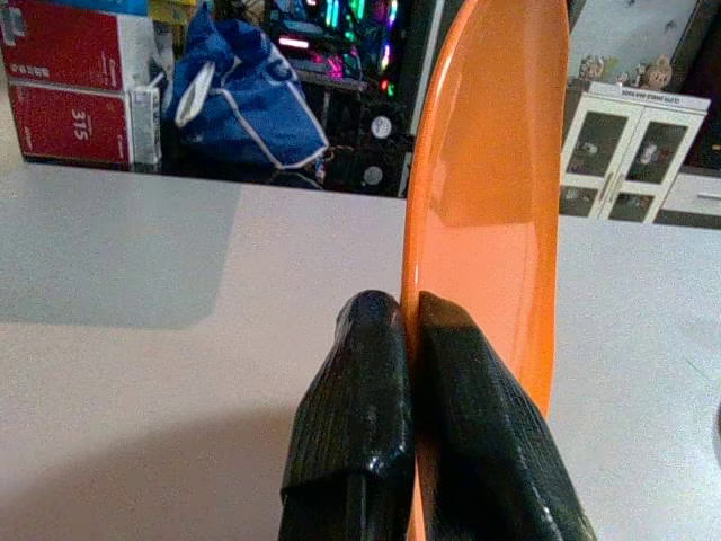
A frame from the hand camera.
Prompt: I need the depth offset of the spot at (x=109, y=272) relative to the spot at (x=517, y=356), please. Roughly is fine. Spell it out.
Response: Nineteen centimetres

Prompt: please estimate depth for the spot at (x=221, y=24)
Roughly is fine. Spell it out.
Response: Seventy-three centimetres

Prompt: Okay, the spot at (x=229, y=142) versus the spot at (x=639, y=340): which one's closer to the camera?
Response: The spot at (x=639, y=340)

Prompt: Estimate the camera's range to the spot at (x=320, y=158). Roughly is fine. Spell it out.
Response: Eighty-two centimetres

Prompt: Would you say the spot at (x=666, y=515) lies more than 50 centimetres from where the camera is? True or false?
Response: False

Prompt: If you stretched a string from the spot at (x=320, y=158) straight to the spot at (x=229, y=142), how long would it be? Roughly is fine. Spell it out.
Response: Sixteen centimetres

